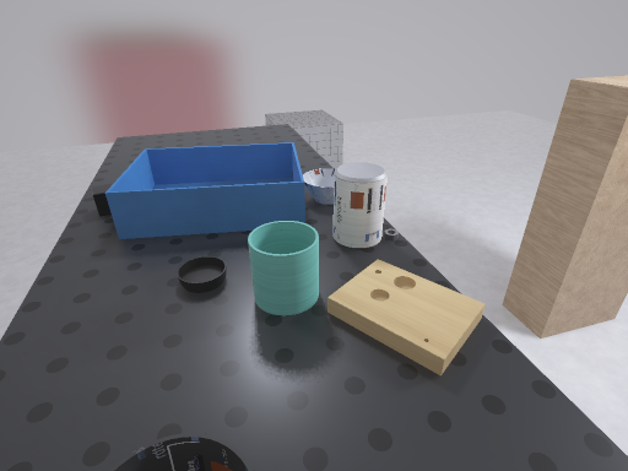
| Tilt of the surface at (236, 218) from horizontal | 90° |
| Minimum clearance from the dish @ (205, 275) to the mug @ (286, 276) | 4 cm |
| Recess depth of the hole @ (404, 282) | 1 cm |
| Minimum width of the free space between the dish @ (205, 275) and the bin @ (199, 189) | 10 cm |
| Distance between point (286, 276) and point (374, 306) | 10 cm |
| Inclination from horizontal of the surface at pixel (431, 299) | 0° |
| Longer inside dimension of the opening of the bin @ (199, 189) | 28 cm |
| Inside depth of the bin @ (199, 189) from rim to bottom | 7 cm |
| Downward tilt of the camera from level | 30° |
